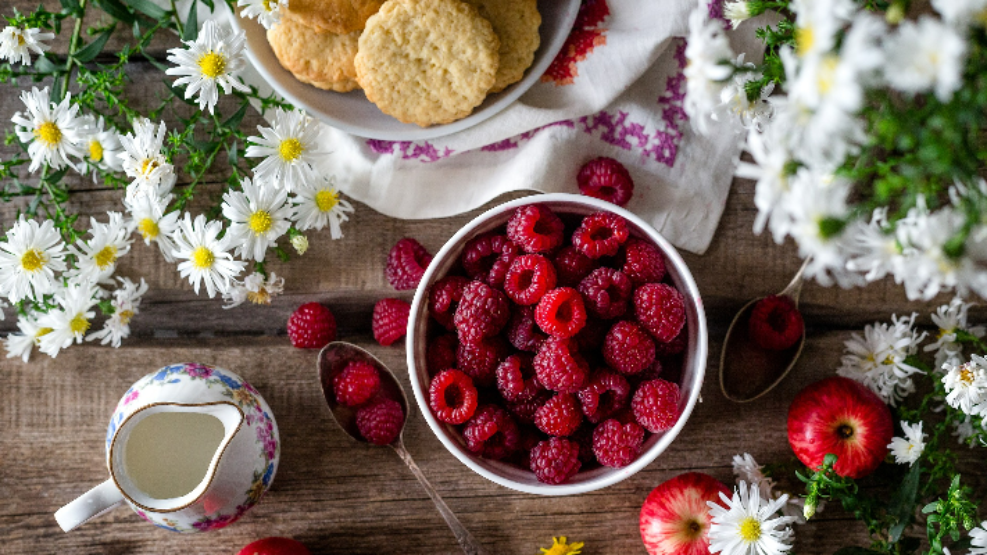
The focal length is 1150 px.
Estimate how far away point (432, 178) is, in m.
0.528
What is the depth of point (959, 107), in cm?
32.2
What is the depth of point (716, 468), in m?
0.527
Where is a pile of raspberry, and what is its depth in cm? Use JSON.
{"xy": [557, 343], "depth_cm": 45.5}
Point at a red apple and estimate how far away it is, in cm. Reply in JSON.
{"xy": [840, 426], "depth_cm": 49.9}
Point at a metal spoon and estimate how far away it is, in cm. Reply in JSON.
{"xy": [753, 358], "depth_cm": 52.4}
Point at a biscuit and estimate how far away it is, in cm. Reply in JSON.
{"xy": [315, 56], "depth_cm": 49.6}
